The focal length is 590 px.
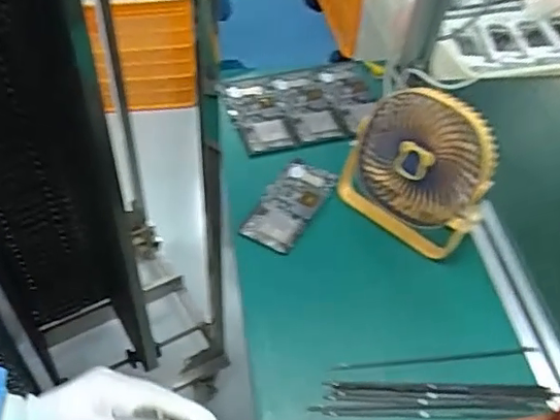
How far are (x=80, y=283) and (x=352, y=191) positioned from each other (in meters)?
0.651

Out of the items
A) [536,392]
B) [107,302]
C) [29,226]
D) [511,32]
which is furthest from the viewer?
[511,32]

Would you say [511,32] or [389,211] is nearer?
[389,211]

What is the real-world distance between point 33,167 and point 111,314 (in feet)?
1.645

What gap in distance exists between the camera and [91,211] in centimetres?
104.9

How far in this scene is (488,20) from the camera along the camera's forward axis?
1.593 meters

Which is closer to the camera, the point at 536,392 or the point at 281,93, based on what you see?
the point at 536,392

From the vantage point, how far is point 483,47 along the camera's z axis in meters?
1.640

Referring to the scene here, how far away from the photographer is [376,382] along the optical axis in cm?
62.4

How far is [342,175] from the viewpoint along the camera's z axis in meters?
0.787

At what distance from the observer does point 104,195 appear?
3.378 ft

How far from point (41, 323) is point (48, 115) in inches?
20.39

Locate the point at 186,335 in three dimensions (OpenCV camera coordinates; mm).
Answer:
(-214, 286, 1314)

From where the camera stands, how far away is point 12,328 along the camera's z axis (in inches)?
33.76

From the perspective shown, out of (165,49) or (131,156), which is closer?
(131,156)

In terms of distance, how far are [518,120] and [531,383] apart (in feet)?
2.526

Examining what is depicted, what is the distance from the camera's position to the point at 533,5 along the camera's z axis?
1.827 meters

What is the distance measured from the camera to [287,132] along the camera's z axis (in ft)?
2.894

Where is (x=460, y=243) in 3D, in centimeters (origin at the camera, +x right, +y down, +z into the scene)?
(21.7, 4.2, 74.9)

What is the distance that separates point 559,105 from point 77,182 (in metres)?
0.941

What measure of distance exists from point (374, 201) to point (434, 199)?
2.81 inches

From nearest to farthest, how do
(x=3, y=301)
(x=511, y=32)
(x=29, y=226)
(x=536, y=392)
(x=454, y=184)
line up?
(x=536, y=392)
(x=454, y=184)
(x=3, y=301)
(x=29, y=226)
(x=511, y=32)

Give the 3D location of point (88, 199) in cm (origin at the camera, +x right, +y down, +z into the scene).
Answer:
(-34.3, -1.9, 102.9)
